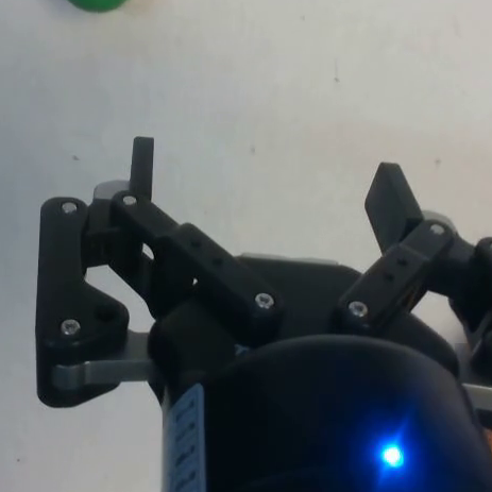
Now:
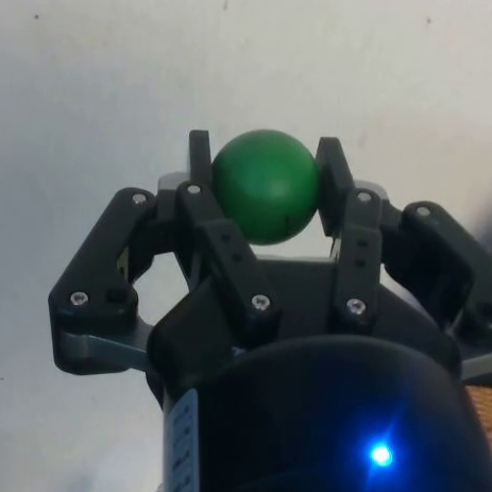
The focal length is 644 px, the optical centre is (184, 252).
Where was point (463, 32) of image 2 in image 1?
[471, 172]
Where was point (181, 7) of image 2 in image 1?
[215, 152]
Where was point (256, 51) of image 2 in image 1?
[282, 187]
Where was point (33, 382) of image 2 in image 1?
[49, 460]
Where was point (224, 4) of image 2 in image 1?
[255, 149]
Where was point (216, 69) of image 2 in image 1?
[243, 201]
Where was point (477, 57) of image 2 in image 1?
[482, 192]
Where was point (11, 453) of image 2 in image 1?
out of view
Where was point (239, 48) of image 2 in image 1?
[266, 184]
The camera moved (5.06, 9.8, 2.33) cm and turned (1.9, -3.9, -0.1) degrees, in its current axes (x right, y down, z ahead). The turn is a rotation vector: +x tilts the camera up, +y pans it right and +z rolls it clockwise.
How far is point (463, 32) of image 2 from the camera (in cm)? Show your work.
Same point in image 1: (471, 172)
Lens distortion: small
Without the rotation = (471, 172) rotated by (-1.9, 3.9, 0.1) degrees = (524, 192)
Shift in y = 192 - 32 = 160 px
Pixels from centre = 192 - 252 = -60 px
Depth = (focal length * move down - pixels from centre * move ahead) / shift = (644 * 9.8 - (-60) * 2.33) / 160 = (6311.2 - (-139.8)) / 160 = 6451 / 160 = 40.3 cm
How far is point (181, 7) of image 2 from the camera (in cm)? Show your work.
Same point in image 1: (215, 152)
Lens distortion: small
Without the rotation = (215, 152) rotated by (-1.9, 3.9, 0.1) degrees = (259, 173)
Shift in y = 173 - 7 = 166 px
Pixels from centre = 173 - 252 = -79 px
Depth = (focal length * move down - pixels from centre * move ahead) / shift = (644 * 9.8 - (-79) * 2.33) / 166 = (6311.2 - (-184.07)) / 166 = 6495.27 / 166 = 39.1 cm
